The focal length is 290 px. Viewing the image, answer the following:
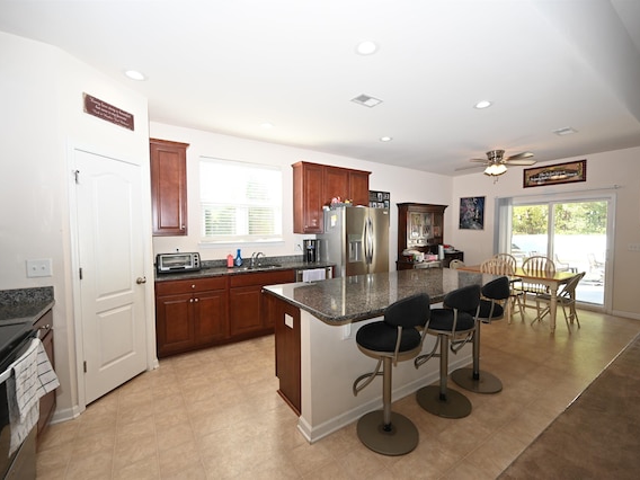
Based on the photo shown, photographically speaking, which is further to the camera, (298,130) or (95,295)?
(298,130)

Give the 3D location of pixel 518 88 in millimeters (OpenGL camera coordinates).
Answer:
(1805, 1371, -2569)

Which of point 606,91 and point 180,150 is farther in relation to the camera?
point 180,150

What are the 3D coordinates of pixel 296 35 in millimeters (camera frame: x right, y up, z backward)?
(-150, 1378, -1969)

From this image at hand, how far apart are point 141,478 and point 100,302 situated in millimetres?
1435

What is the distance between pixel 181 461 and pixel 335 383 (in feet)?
3.48

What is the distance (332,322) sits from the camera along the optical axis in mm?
1635

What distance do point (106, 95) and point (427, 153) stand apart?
4.36 m

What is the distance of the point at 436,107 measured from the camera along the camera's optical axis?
9.95 ft

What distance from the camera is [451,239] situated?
23.0ft

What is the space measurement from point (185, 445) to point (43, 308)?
1.32 metres

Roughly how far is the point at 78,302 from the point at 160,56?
79.0 inches

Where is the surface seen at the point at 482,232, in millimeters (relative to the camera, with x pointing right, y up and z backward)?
(3658, 165, -6383)

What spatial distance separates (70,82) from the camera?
231 centimetres

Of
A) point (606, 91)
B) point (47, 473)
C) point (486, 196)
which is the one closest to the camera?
point (47, 473)

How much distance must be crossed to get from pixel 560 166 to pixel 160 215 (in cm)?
658

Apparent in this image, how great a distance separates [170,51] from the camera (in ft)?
7.15

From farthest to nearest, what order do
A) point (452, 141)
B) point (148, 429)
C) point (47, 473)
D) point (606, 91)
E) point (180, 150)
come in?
point (452, 141) > point (180, 150) > point (606, 91) > point (148, 429) > point (47, 473)

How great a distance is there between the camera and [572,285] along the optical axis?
397cm

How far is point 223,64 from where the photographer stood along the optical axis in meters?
2.34

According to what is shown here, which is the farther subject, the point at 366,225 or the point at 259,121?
the point at 366,225

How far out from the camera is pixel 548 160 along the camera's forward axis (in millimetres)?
5262

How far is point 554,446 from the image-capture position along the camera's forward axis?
1739 mm
